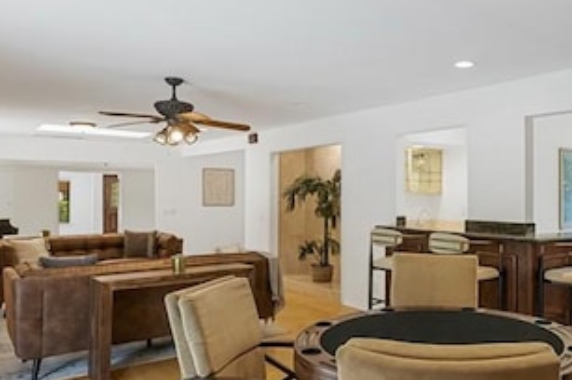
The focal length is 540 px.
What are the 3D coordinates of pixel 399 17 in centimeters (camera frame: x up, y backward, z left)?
(103, -318, -69)

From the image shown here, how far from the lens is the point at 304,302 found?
701 cm

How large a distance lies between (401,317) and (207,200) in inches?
379

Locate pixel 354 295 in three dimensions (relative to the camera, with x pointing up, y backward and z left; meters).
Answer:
(-1.30, -6.63, -0.88)

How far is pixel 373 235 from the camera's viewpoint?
544 centimetres

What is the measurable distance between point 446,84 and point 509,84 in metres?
0.60

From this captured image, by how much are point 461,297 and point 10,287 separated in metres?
3.32

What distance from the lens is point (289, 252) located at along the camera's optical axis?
9112mm

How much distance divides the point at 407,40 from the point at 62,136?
27.8ft

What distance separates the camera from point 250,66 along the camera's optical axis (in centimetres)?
461

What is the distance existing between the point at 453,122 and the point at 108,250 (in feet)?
17.8

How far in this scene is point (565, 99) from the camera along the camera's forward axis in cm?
424

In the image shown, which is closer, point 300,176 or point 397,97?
point 397,97

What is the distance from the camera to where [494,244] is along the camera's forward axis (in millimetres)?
4796

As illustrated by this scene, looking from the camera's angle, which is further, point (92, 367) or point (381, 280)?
point (381, 280)

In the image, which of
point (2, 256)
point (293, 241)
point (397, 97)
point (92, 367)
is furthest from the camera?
point (293, 241)

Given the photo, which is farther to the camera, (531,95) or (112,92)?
(112,92)

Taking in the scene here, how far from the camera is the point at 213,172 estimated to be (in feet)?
39.7

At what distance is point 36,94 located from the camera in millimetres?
6319

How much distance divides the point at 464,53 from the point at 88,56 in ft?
9.33

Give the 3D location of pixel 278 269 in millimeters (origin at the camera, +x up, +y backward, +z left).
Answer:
(-775, -5401, 32)

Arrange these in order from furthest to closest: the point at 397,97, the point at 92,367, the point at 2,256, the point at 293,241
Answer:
the point at 293,241
the point at 2,256
the point at 397,97
the point at 92,367

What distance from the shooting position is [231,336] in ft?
7.85
